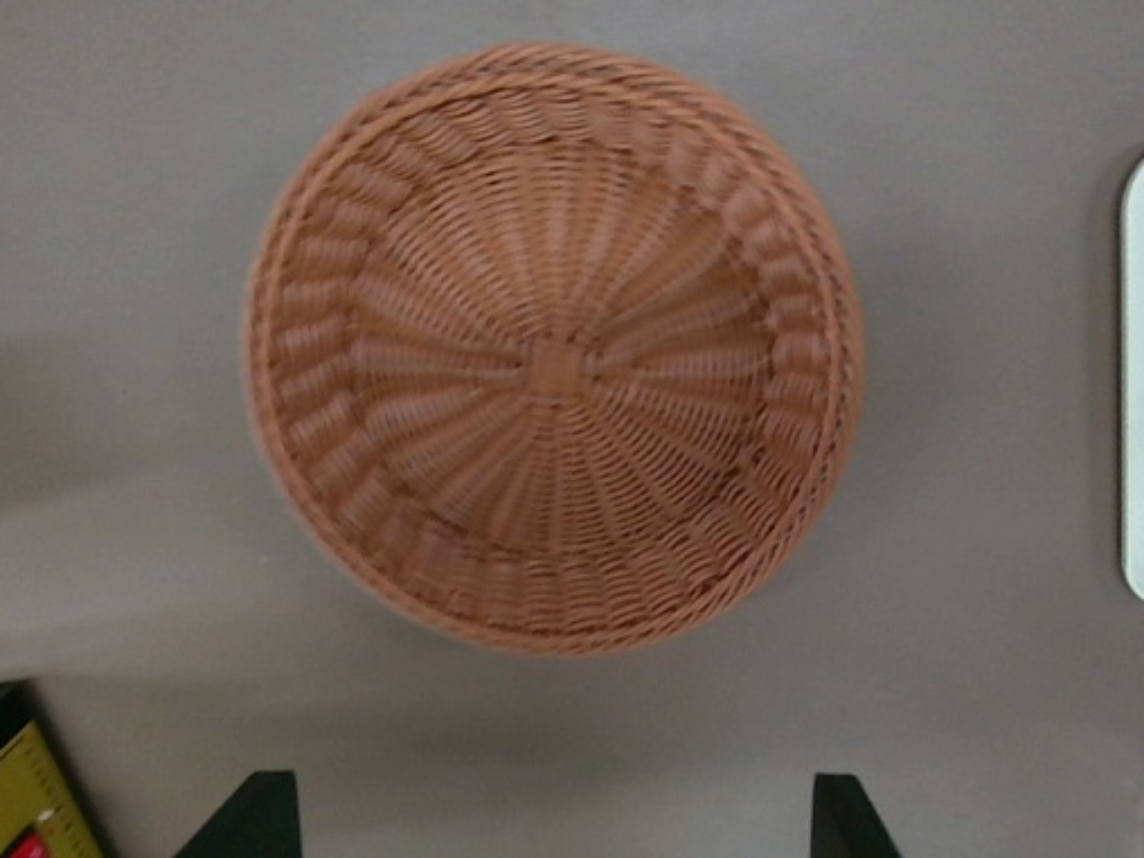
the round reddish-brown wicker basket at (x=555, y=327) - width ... 29.0 centimetres
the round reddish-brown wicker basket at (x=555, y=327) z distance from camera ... 45.1 centimetres
